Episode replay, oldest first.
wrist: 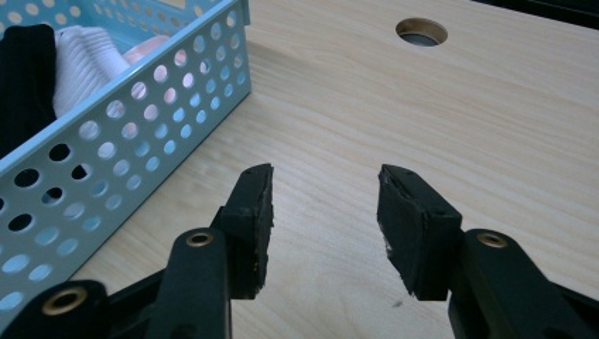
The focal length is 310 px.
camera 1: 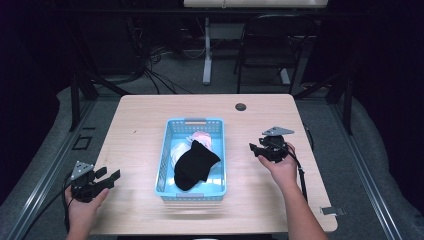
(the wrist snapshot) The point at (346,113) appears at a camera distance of 236 millimetres.
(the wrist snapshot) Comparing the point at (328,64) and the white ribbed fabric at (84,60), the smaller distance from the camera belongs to the white ribbed fabric at (84,60).
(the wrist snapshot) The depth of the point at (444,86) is 252 millimetres.
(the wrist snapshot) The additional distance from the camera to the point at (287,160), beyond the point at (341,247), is 35 millimetres.
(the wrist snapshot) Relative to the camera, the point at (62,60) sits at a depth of 188 millimetres.
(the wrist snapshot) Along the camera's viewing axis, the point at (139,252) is 177 millimetres out.
